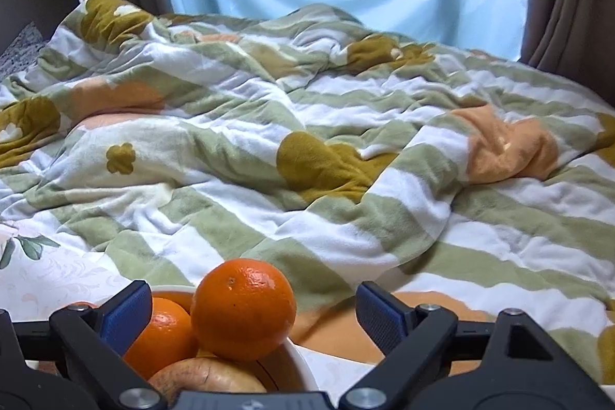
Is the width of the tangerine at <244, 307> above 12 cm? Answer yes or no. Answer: No.
